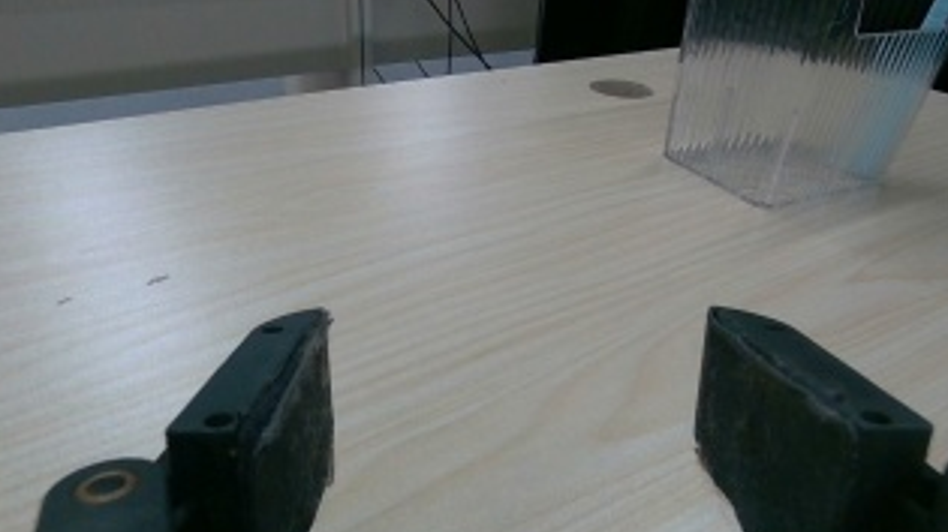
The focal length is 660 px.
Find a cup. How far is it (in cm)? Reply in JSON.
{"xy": [823, 28], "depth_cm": 28.3}
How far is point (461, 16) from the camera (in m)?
1.715
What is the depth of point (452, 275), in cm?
27.0
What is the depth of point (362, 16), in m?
1.606
